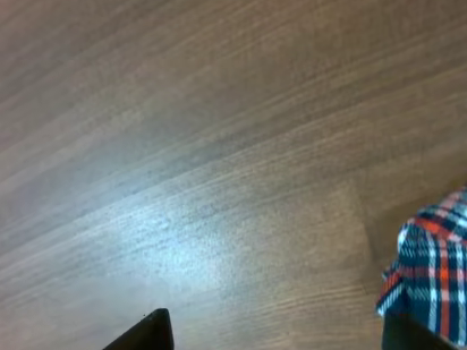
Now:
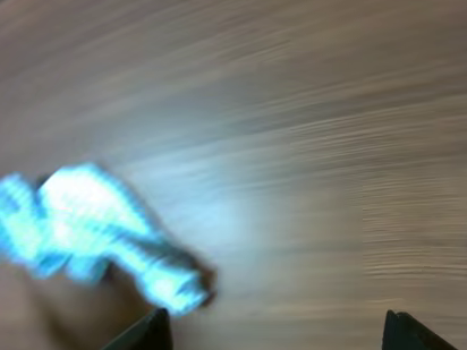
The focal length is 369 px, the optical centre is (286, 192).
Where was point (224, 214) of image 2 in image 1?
[121, 280]
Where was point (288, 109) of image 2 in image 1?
[158, 165]
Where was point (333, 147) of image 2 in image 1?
[206, 195]
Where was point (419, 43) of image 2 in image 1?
[260, 81]
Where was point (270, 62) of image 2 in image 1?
[132, 123]
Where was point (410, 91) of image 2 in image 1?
[262, 128]
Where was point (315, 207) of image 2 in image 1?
[202, 258]
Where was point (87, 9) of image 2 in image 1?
out of view
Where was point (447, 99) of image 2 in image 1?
[295, 130]
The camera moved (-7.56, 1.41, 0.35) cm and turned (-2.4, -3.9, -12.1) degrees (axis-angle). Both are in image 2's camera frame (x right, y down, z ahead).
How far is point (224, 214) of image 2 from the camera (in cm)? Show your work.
Match in image 1: (121, 280)
Lens distortion: small
Corrected for the turn = (121, 280) rotated by (2.4, 3.9, 12.1) degrees = (139, 229)
Parallax in x = 139 − 224 = -85 px
Pixels from centre = 139 − 286 = -147 px
Depth = (focal length × move right − pixels from centre × move ahead) ÷ parallax = (369 × (-7.56) − (-147) × 0.35) ÷ (-85) = (-2789.64 − (-51.45)) ÷ (-85) = -2738.19 ÷ (-85) = 32.2 cm
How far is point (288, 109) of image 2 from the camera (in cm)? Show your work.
Match in image 1: (158, 165)
Lens distortion: small
Corrected for the turn = (158, 165) rotated by (2.4, 3.9, 12.1) degrees = (195, 127)
Parallax in x = 195 − 288 = -93 px
Pixels from centre = 195 − 286 = -91 px
Depth = (focal length × move right − pixels from centre × move ahead) ÷ parallax = (369 × (-7.56) − (-91) × 0.35) ÷ (-93) = (-2789.64 − (-31.85)) ÷ (-93) = -2757.79 ÷ (-93) = 29.7 cm
